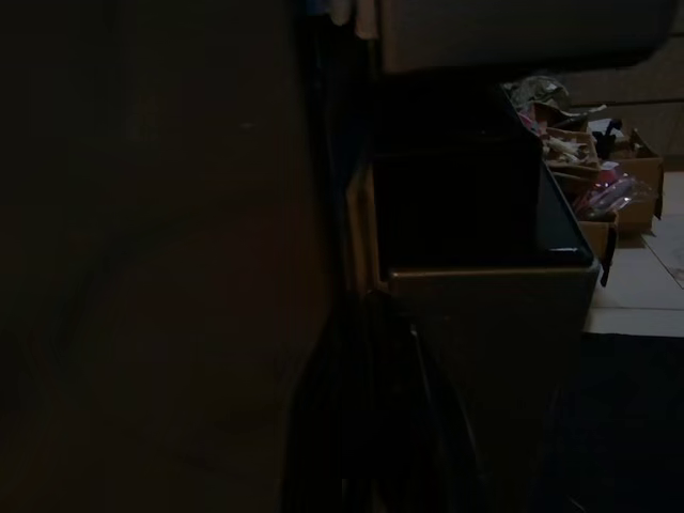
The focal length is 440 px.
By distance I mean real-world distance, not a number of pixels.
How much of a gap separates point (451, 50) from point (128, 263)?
0.291ft

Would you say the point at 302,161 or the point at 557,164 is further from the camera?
the point at 557,164

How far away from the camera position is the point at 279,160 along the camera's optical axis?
0.09 metres

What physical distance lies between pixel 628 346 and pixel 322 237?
0.95 m

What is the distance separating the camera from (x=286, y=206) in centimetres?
10.2

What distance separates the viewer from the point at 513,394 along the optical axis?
0.10m

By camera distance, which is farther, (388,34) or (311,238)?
(311,238)

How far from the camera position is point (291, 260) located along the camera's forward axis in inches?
4.20

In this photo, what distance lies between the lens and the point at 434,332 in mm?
96

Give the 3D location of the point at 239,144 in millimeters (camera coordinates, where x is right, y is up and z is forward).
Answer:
(-23, 24, 91)

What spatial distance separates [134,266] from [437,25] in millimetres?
88

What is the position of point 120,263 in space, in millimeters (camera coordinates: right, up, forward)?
(-57, -2, 107)

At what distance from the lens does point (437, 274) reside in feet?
0.31

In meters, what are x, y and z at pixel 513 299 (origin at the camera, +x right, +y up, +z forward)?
(0.038, -0.010, 0.098)

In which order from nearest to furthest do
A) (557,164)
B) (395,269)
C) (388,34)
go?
1. (388,34)
2. (395,269)
3. (557,164)

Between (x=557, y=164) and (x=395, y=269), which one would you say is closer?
(x=395, y=269)

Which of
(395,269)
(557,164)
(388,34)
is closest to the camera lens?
(388,34)

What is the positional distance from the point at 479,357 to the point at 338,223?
44 mm

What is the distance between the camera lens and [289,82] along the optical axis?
9.0 cm

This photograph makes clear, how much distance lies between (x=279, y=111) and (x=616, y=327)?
0.99 m

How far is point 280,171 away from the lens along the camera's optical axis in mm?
94

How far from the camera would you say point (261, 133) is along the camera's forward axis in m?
0.09
